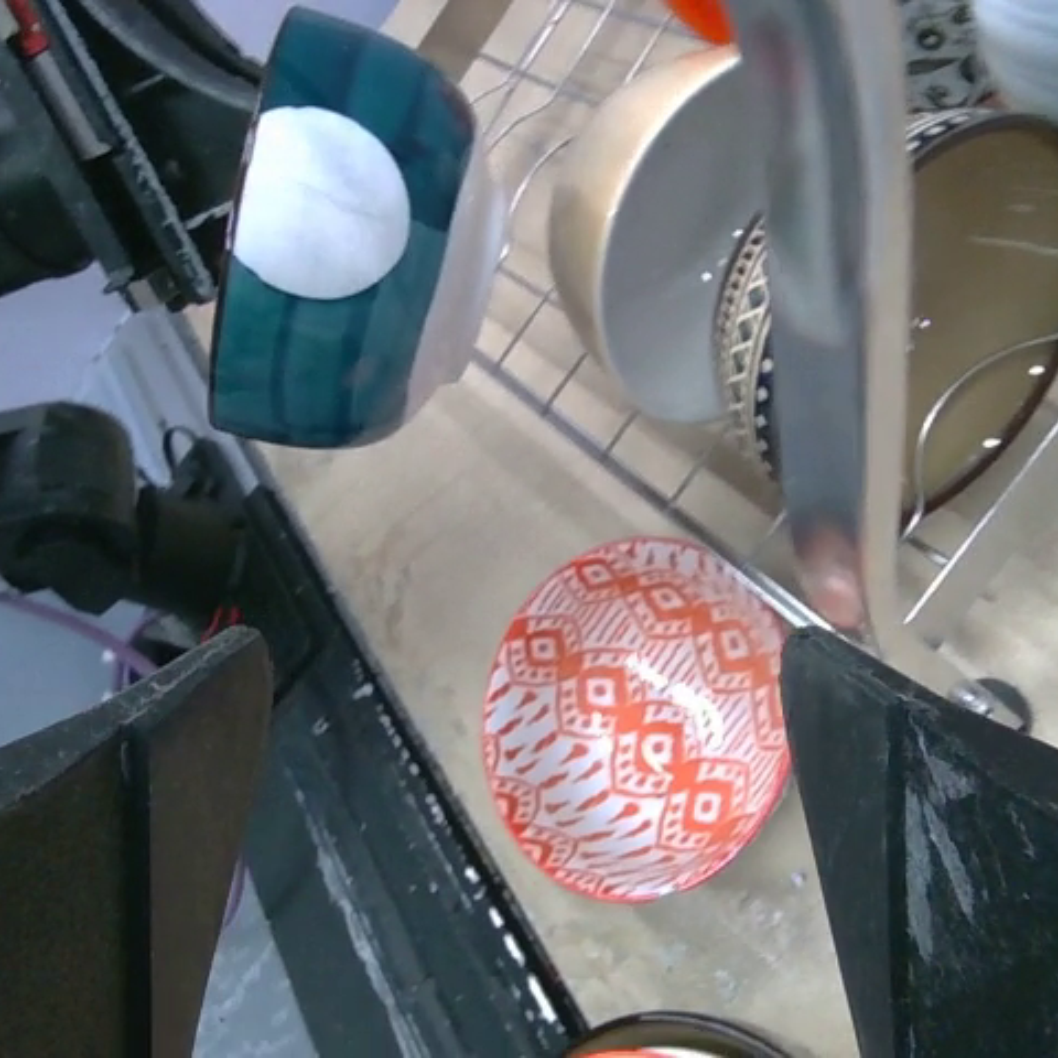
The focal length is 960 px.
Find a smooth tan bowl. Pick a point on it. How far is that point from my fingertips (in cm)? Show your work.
Where the fingertips would meet: at (525, 643), depth ≈ 15.0 cm
Smooth tan bowl: at (657, 192), depth ≈ 25.9 cm
Ahead = object depth − fingertip depth = 25.9 − 15.0 = 10.9 cm
Right of the fingertips ≈ 3.5 cm
Down from the fingertips ≈ -11.1 cm
Distance = √(ahead² + right² + down²) = √(10.9² + 3.5² + (-11.1)²) = 15.9 cm
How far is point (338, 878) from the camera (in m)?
0.432
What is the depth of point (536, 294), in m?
0.472
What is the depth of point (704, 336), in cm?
29.1
